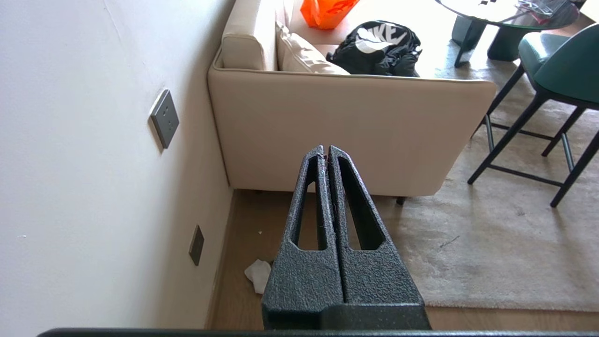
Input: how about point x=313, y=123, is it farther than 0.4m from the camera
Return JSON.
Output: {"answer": true}
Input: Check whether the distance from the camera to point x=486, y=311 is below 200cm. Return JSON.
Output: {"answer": true}
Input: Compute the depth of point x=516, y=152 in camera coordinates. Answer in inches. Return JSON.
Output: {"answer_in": 64.5}
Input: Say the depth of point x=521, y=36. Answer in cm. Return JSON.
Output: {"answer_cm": 213.7}
